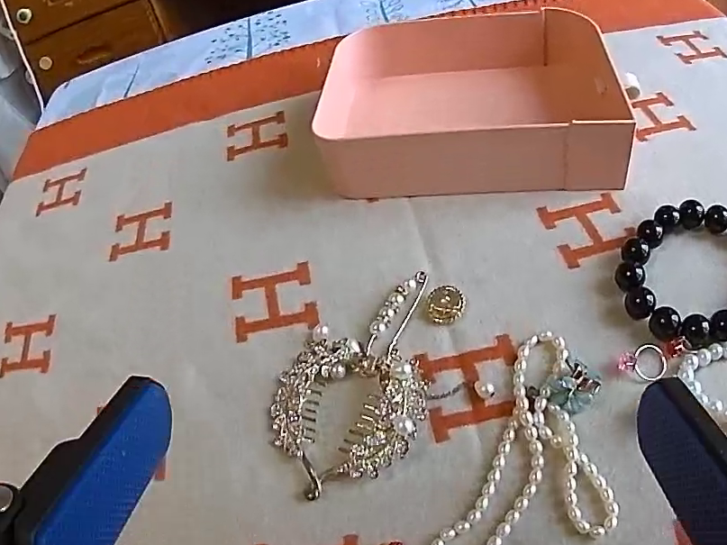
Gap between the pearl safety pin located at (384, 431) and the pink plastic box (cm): 7.2 cm
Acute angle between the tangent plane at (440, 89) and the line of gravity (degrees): 88 degrees
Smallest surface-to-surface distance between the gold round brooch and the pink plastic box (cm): 6.5 cm
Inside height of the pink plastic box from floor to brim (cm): 4.5 cm
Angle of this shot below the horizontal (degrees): 51 degrees
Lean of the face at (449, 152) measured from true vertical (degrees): 0 degrees
